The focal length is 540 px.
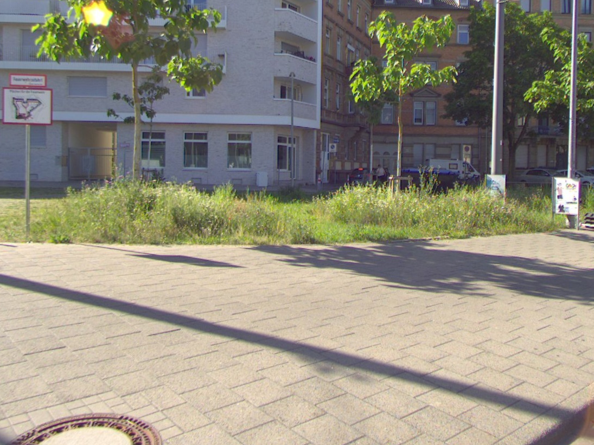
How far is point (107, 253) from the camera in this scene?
24.8 feet

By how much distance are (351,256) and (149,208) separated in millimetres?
4833

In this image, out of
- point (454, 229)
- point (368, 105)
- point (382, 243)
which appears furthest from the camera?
point (368, 105)

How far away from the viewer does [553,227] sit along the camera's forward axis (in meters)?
12.7

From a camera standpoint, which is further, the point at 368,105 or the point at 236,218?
the point at 368,105

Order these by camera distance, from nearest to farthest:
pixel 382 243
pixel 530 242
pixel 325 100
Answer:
pixel 382 243 < pixel 530 242 < pixel 325 100

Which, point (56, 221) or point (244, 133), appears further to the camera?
point (244, 133)

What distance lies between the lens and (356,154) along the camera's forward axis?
4637cm

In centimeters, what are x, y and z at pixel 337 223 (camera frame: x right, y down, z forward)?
(93, 0, 1258)

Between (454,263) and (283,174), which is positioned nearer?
(454,263)

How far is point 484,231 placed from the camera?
37.5ft

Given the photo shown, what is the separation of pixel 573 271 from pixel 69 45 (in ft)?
31.8

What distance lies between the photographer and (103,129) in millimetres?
40299

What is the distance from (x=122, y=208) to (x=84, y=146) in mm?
30153

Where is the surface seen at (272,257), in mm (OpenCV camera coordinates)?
(-357, 473, 7716)

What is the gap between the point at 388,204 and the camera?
12420 millimetres

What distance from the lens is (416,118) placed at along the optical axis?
49.6 m

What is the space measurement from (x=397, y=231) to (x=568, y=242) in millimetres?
3370

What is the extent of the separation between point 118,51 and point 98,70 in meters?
25.5

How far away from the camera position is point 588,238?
11261mm

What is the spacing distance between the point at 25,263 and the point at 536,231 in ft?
33.4

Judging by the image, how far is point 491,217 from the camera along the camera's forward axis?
503 inches

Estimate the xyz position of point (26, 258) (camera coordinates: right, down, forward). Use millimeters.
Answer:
(-3498, 443, 7032)
